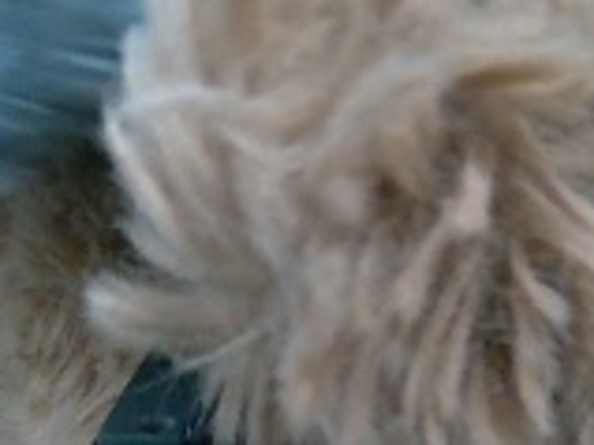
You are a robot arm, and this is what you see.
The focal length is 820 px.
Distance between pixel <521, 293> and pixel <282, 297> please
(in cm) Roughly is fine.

2 centimeters

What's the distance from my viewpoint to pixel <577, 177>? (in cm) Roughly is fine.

7 centimeters

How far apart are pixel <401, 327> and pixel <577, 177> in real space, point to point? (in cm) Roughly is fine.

2 centimeters

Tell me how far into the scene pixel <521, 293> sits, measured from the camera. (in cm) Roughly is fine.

6 centimeters

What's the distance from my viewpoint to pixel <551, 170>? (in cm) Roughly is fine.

7 centimeters

